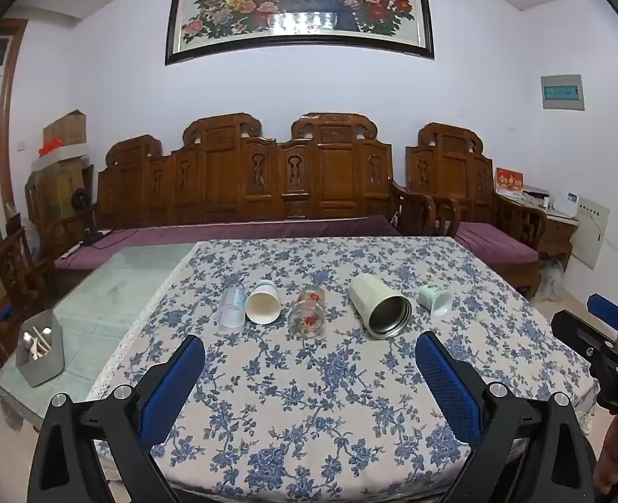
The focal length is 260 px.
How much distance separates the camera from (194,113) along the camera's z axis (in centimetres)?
143.1

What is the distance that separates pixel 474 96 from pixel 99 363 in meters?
2.320

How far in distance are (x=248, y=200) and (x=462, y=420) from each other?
1575 millimetres

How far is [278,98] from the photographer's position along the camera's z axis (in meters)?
1.422

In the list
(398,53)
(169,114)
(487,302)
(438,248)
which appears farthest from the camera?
(169,114)

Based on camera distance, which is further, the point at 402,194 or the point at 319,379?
the point at 402,194

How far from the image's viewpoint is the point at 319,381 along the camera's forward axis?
14.67 inches

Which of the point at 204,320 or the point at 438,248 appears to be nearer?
the point at 204,320

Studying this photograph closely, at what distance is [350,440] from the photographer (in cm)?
27.4

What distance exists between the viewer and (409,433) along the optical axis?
272mm

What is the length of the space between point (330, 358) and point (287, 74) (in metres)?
1.601

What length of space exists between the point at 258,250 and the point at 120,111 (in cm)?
169.5

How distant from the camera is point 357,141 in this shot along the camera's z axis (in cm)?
149.2

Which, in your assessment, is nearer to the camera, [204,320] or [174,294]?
[204,320]

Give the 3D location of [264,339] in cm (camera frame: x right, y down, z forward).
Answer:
(-8.3, 16.2, 46.5)

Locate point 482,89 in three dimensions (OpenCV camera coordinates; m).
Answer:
(1.268, -1.209, 1.341)

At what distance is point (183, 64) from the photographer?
1290mm

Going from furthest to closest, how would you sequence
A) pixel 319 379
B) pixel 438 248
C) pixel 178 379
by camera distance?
pixel 438 248, pixel 319 379, pixel 178 379

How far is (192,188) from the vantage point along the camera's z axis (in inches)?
60.11

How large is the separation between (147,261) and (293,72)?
1355 mm

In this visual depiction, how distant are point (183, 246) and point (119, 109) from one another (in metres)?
1.486

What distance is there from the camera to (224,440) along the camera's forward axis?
268 millimetres

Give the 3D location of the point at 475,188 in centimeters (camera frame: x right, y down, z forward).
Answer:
(115.4, -44.4, 152.3)
